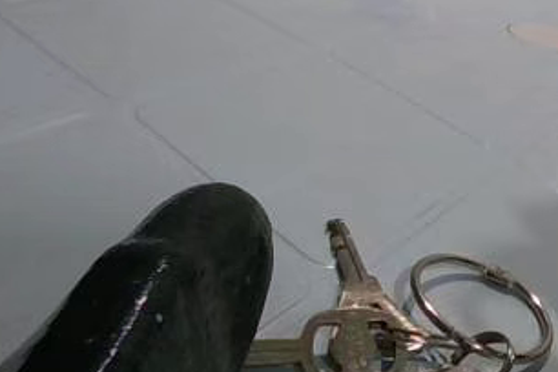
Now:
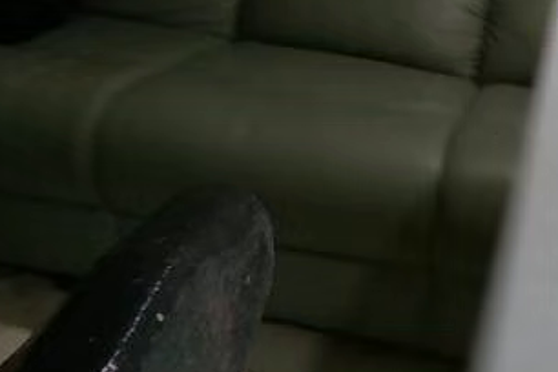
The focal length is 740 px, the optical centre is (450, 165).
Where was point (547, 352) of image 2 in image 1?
out of view
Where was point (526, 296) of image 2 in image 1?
out of view
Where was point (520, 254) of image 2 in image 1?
out of view
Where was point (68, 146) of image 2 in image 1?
out of view
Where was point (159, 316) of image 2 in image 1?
on the gripper
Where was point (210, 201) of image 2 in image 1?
on the gripper
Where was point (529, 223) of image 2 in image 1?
out of view
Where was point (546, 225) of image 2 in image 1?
out of view
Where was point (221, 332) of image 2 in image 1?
on the gripper
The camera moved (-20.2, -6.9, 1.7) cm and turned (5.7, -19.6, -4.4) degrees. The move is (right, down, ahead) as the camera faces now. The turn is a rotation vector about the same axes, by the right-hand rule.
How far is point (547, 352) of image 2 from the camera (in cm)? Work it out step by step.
Same point in image 1: out of view, so can't triangulate
Estimated depth ≈ 23.2 cm
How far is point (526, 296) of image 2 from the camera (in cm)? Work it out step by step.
Same point in image 1: out of view, so can't triangulate
Estimated depth ≈ 25.9 cm
